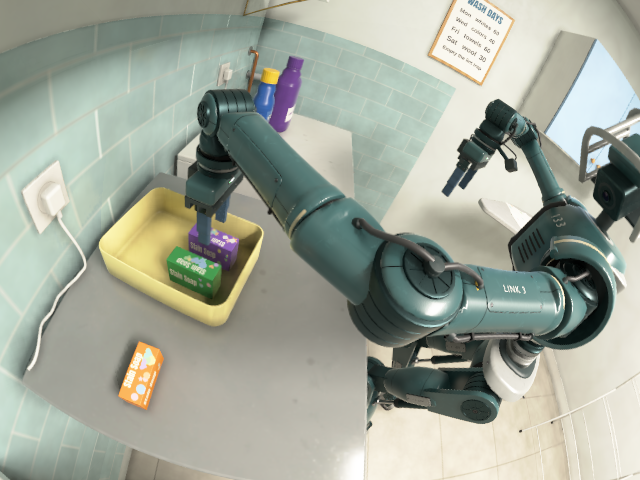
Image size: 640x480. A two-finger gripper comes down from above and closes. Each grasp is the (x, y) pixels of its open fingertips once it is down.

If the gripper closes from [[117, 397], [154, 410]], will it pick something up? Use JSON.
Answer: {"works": true}

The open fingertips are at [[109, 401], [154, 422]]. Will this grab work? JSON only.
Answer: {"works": false, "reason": "off_balance"}

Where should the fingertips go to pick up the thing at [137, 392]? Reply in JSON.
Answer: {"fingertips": [[122, 372], [165, 387]]}

